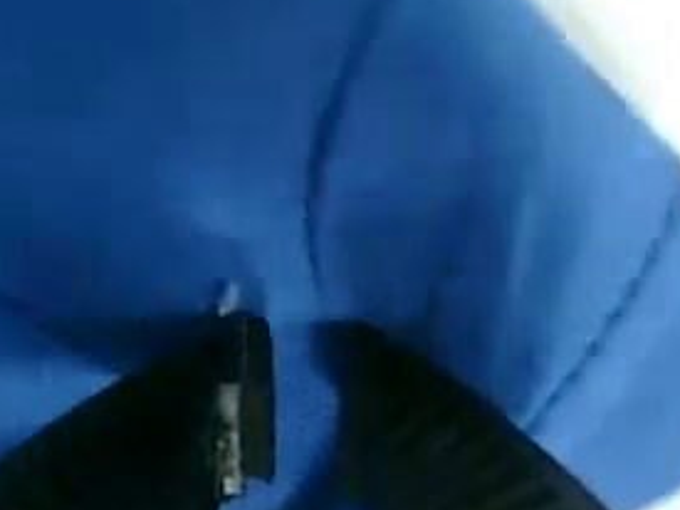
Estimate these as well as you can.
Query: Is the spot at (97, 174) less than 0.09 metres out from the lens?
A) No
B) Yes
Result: A)
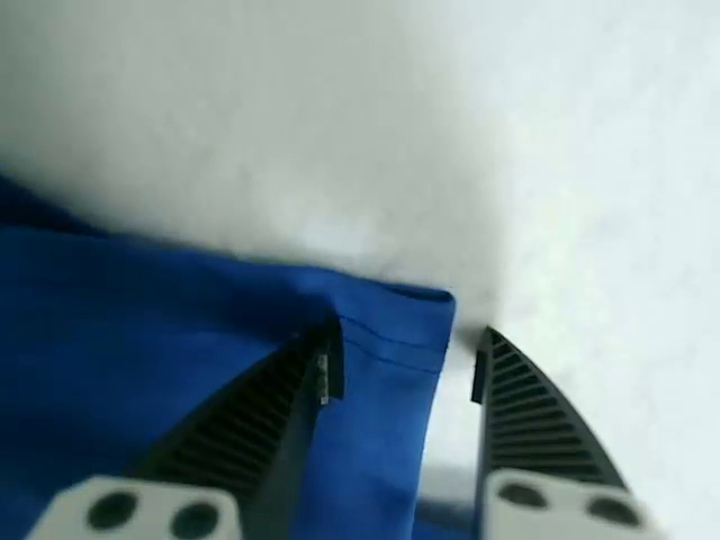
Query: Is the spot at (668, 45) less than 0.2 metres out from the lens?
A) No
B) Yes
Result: B)
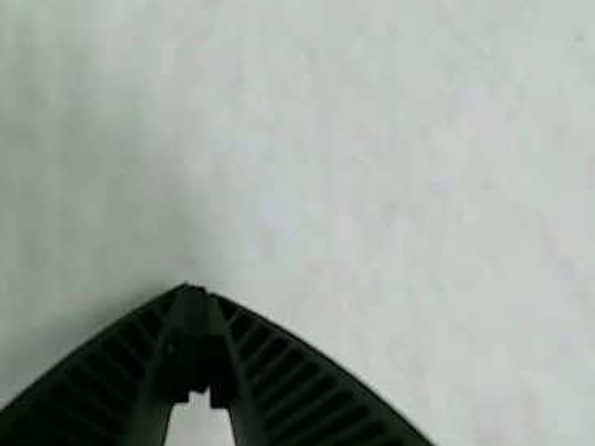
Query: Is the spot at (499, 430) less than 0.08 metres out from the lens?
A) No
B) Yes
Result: A)
